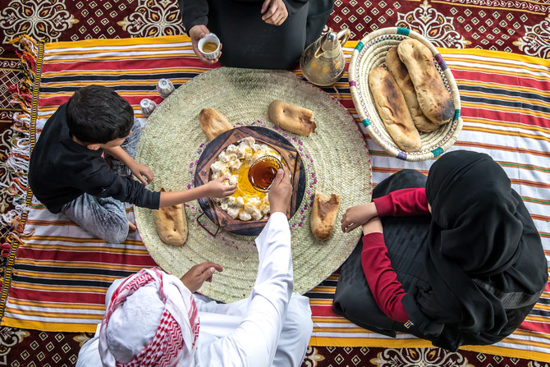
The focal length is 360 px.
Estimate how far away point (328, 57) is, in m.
1.66
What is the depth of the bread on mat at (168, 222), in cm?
162.1
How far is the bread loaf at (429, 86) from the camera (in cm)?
163.4
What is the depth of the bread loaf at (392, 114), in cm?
166.4
